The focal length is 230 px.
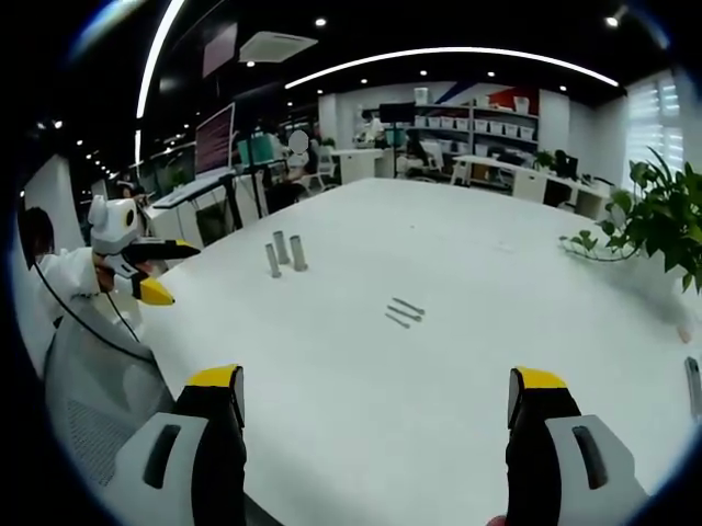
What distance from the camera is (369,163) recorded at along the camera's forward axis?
3.451 metres

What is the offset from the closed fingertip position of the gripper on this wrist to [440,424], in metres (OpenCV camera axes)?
(0.066, 0.083, 0.049)

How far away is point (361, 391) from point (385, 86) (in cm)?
619.1

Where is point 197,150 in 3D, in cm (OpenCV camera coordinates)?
(-70.2, -49.8, 70.0)

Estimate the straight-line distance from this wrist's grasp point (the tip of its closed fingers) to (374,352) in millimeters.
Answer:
136

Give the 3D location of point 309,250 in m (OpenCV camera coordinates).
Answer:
(-0.118, -0.040, 0.488)

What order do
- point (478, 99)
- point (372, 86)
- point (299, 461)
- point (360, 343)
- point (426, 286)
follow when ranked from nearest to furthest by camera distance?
point (299, 461) → point (360, 343) → point (426, 286) → point (478, 99) → point (372, 86)

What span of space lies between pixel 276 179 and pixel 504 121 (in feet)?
14.671

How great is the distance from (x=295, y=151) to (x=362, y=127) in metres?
3.538

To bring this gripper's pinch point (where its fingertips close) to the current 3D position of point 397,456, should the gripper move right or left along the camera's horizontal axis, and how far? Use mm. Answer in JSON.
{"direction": "right", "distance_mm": 24}

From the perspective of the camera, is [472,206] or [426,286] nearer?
[426,286]

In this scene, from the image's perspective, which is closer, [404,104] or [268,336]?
[268,336]

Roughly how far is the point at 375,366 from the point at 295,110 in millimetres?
6495

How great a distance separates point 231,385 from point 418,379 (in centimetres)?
19.2

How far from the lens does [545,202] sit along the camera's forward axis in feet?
8.062

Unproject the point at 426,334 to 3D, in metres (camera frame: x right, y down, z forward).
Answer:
(0.075, 0.081, 0.274)

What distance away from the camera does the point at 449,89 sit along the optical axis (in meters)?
3.856

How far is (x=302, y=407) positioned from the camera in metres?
0.198

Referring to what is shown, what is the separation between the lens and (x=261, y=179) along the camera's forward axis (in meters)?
2.025

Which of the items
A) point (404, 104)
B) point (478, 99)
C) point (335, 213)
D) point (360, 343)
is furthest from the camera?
point (478, 99)

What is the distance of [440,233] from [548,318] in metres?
0.319

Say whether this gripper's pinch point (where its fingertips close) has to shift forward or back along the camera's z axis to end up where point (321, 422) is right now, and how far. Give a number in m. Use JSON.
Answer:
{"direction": "forward", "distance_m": 0.059}

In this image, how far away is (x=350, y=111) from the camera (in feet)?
16.643

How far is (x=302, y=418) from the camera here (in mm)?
187

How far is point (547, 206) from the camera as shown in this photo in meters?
0.773

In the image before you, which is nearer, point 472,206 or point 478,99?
point 472,206

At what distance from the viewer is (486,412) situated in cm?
17.5
